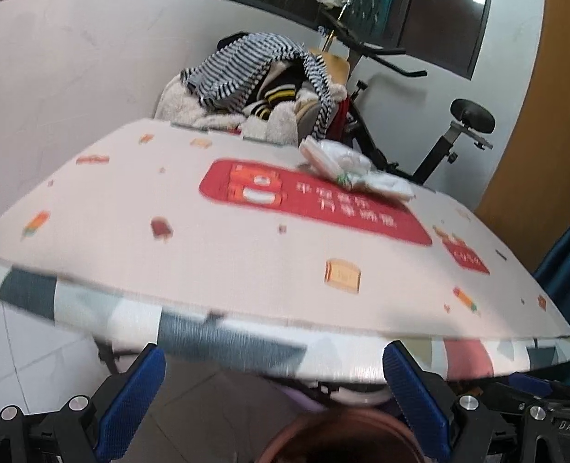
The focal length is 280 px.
Is the exercise bike located at x=462, y=129 farther from the camera than the table located at x=228, y=244, or is it the other way around?
A. the table
B. the exercise bike
B
From the table located at x=228, y=244, how far is point x=465, y=225?
A. 21.9 inches
B. 10.3 inches
A
Say the depth of point x=465, y=225.
A. 22.3 inches
B. 42.2 inches
A
Along the viewing direction, how far away is point x=171, y=446?
A. 85.8 inches
B. 30.0 inches
C. 50.7 inches
D. 17.7 inches
D
Estimate the distance between the camera and point x=274, y=189.
A. 23.8 inches
B. 16.9 inches
B
What's the z-distance of point x=443, y=80 from the camera?
A. 44.0 inches
B. 21.8 inches
C. 10.9 inches
A
